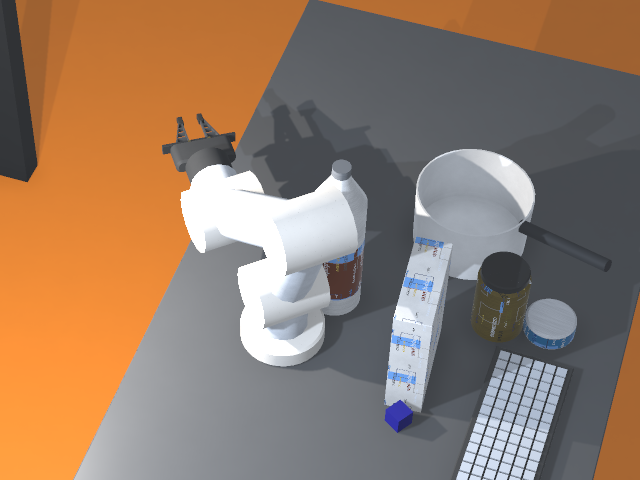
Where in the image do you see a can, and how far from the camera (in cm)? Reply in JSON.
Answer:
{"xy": [550, 323], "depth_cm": 273.2}

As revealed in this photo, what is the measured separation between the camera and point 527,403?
2.647 m

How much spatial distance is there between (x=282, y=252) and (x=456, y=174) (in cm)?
60.6

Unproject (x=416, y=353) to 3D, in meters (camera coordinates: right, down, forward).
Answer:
(0.146, 0.172, 2.540)

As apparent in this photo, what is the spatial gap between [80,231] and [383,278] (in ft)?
3.579

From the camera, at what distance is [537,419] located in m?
2.629

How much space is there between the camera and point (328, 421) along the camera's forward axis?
2633 millimetres

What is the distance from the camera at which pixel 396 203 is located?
294.2cm

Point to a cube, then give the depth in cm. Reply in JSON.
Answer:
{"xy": [398, 416], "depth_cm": 260.6}

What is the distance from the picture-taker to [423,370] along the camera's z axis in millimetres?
2567

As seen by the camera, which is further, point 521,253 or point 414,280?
point 521,253

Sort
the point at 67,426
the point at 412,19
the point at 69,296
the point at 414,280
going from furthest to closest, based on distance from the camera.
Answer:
1. the point at 412,19
2. the point at 69,296
3. the point at 67,426
4. the point at 414,280

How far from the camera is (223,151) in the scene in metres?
2.774

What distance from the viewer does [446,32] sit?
10.632 feet

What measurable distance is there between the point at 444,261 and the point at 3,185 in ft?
5.026

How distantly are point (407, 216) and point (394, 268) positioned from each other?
122 mm

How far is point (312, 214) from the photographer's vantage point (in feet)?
7.889

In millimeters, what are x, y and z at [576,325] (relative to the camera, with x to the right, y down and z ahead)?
(419, 140, 2736)

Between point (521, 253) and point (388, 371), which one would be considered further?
point (521, 253)
